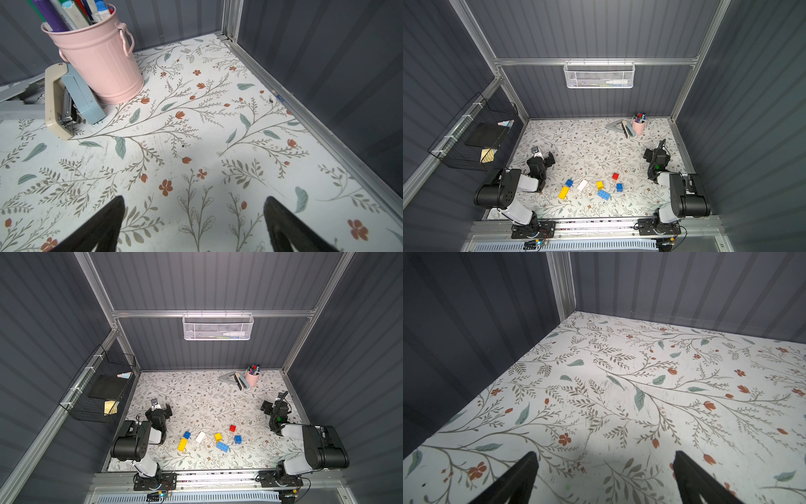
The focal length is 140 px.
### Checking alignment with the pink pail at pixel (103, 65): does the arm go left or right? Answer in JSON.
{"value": "left"}

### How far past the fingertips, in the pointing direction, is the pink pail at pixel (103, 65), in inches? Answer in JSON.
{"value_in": 6.1}

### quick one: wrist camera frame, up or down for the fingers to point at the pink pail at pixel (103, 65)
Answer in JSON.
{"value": "up"}

